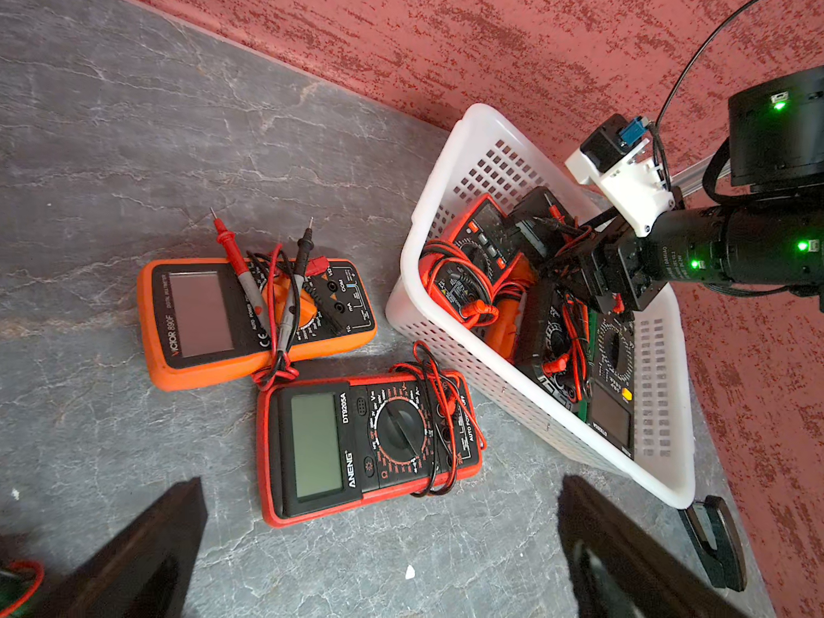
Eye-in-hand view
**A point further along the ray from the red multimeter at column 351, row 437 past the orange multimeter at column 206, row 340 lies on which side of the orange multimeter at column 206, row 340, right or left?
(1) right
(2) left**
2

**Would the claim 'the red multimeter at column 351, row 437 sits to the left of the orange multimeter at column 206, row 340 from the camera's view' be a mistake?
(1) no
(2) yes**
2

